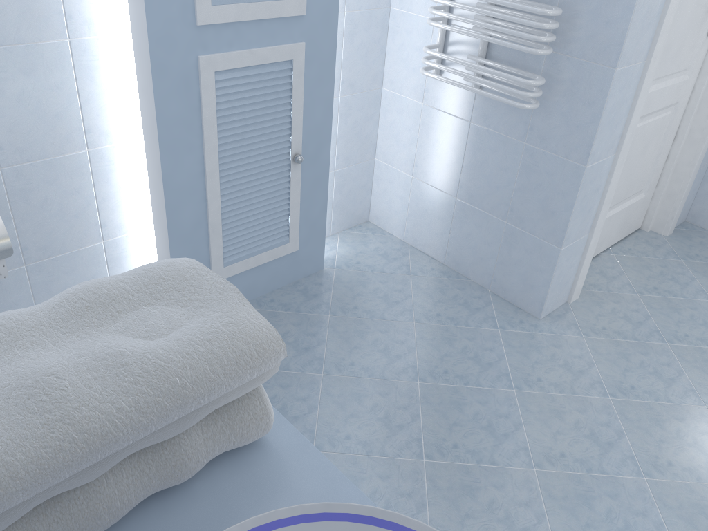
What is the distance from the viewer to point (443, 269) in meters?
2.73

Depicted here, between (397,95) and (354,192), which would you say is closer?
(397,95)

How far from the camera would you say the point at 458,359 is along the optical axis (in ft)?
7.31

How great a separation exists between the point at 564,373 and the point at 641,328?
0.50m

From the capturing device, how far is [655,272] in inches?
112

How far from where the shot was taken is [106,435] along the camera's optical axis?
513 mm

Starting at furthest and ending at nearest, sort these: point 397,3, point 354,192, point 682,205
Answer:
1. point 682,205
2. point 354,192
3. point 397,3

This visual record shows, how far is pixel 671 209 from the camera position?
3.10 meters

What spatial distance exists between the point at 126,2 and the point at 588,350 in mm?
1977

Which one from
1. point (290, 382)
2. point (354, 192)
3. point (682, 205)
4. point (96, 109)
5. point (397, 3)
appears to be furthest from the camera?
point (682, 205)

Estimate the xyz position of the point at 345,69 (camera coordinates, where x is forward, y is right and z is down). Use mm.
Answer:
(2500, -35, -799)

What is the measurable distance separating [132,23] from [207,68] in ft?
0.77

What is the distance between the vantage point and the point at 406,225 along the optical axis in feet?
9.42

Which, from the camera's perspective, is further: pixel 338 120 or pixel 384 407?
pixel 338 120

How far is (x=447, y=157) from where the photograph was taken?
2.55 m

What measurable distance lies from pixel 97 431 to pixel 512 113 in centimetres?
204

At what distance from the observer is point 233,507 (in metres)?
0.61

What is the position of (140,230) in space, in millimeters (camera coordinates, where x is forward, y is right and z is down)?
(2175, -759, -124)

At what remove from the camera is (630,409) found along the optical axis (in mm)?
2082

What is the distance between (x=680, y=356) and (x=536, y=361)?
1.93 ft

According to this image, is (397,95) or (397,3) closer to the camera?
(397,3)

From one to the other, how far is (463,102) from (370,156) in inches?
23.0

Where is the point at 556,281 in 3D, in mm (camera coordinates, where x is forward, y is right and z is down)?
(2401, 792, 64)
